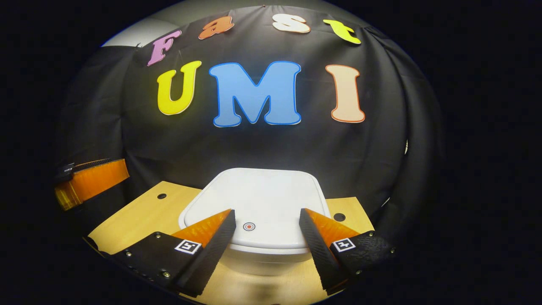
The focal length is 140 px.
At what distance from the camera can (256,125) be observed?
44.5cm

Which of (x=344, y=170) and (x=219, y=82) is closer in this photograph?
(x=219, y=82)

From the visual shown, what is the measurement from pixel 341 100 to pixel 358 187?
429mm

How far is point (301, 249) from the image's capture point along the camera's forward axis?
10.9 cm

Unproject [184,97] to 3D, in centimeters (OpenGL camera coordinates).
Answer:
(-34.1, 26.7, -41.9)

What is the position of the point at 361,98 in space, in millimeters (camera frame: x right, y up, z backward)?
(359, 252, -391)

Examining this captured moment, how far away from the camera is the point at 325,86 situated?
390mm

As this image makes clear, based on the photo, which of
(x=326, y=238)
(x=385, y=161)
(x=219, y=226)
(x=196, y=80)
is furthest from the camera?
(x=385, y=161)

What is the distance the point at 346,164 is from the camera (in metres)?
0.478

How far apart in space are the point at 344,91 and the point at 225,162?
54.1 cm

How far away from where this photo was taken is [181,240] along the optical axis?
62 mm

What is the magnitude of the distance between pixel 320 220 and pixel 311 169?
1.274 feet

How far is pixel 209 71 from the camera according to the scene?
38.2 cm

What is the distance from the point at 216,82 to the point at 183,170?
17.27 inches

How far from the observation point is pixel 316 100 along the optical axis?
409 millimetres

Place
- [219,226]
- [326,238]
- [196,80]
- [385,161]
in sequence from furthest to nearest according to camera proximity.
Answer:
[385,161], [196,80], [219,226], [326,238]

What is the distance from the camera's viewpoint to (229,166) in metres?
0.499

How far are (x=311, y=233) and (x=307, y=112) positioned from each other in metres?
0.417

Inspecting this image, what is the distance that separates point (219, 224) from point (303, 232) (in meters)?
0.087

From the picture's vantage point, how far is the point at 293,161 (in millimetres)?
481

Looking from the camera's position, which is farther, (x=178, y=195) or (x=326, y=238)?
(x=178, y=195)

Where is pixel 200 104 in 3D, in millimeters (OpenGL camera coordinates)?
(-260, 220, -428)

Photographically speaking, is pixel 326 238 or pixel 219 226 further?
pixel 219 226
